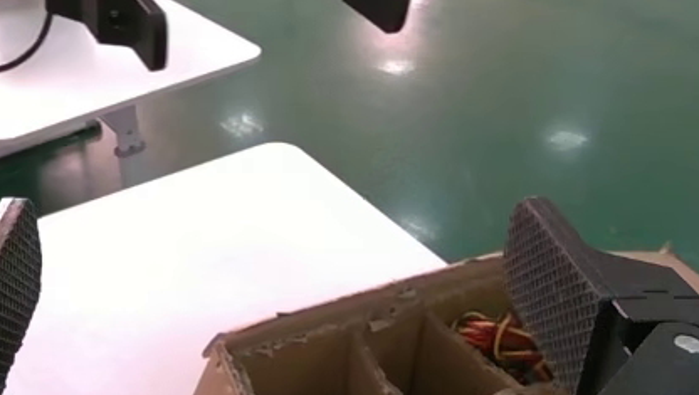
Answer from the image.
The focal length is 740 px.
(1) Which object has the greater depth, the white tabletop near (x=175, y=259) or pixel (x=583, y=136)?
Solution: The farther one is pixel (x=583, y=136).
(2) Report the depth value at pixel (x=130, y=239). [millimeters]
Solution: Its depth is about 1005 millimeters.
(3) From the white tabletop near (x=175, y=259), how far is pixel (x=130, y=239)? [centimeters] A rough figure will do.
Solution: About 8 centimeters.
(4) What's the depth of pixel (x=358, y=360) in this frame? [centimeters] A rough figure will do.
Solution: It's 51 centimeters away.
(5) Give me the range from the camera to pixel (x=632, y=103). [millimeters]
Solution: Depth: 2878 millimeters.
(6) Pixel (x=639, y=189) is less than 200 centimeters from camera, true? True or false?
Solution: False.
